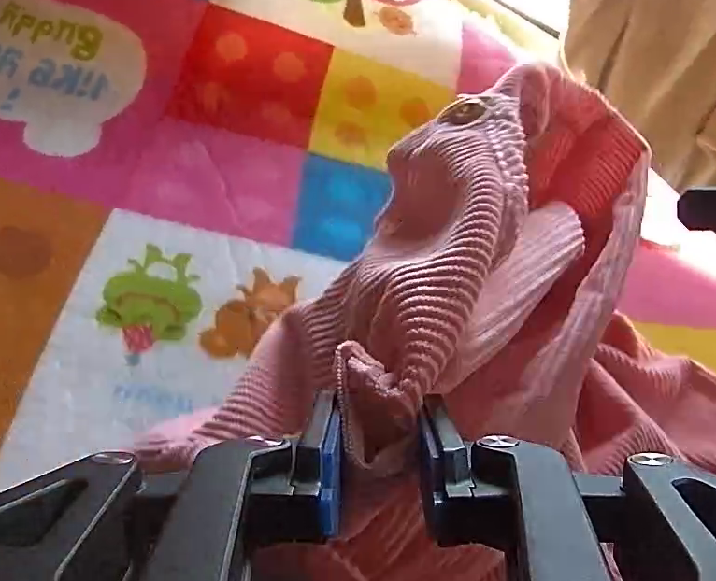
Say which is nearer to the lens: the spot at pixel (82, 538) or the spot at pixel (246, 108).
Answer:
The spot at pixel (82, 538)
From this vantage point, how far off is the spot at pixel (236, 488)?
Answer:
3.5 inches
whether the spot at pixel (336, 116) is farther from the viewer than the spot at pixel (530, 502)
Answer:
Yep
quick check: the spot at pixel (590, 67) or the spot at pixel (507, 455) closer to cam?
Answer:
The spot at pixel (507, 455)
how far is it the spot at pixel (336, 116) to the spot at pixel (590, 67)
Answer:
26.6 inches
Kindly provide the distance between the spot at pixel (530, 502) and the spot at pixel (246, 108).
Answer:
15.6 inches
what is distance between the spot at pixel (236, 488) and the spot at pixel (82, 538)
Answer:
0.9 inches
